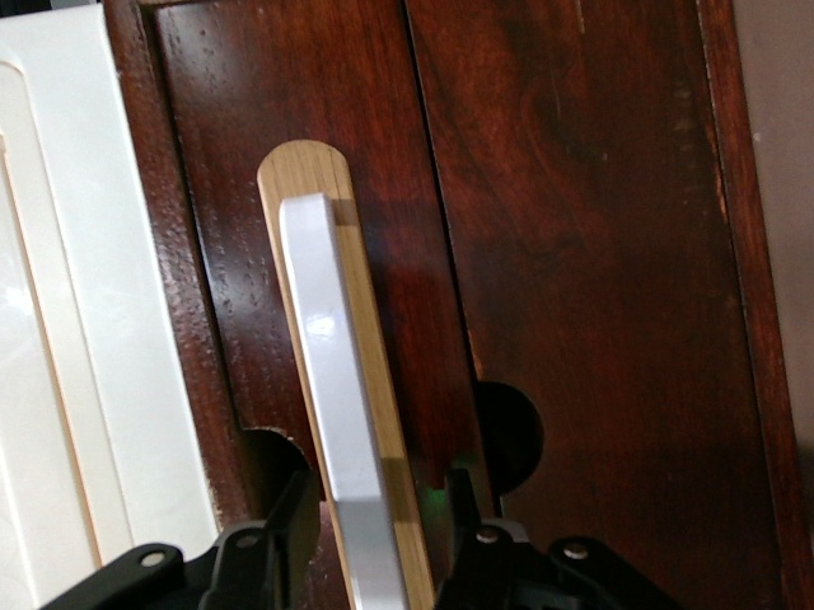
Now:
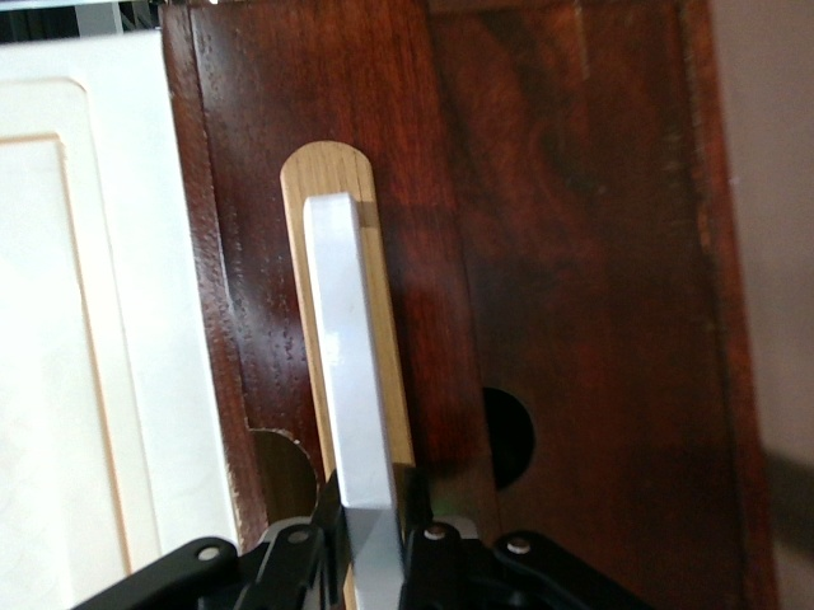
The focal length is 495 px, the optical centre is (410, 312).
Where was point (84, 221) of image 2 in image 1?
[32, 221]
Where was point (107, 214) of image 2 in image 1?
[57, 211]
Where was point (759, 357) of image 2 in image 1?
[788, 333]
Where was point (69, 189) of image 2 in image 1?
[12, 186]
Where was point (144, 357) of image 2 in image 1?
[109, 368]
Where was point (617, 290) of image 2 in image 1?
[627, 267]
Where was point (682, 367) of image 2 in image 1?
[702, 349]
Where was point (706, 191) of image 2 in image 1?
[722, 151]
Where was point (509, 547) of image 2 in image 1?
on the gripper
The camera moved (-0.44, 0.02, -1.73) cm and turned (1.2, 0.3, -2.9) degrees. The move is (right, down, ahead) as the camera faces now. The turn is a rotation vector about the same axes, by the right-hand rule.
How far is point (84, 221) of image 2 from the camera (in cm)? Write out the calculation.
Same point in image 1: (32, 221)
Lens distortion: small
With the camera's turn undone = (32, 221) rotated by (-1.2, -0.3, 2.9) degrees = (34, 212)
Shift in x = 34 − 84 = -50 px
Pixels from centre = 34 − 410 = -376 px
Depth = (focal length × move right − pixels from centre × move ahead) / shift = (495 × (-0.44) − (-376) × (-1.73)) / (-50) = (-217.8 − 650.48) / (-50) = -868.28 / (-50) = 17.4 cm
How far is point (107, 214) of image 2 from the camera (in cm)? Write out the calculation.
Same point in image 1: (57, 211)
Lens distortion: small
With the camera's turn undone = (57, 211) rotated by (-1.2, -0.3, 2.9) degrees = (60, 204)
Shift in x = 60 − 107 = -47 px
Pixels from centre = 60 − 410 = -350 px
Depth = (focal length × move right − pixels from centre × move ahead) / shift = (495 × (-0.44) − (-350) × (-1.73)) / (-47) = (-217.8 − 605.5) / (-47) = -823.3 / (-47) = 17.5 cm
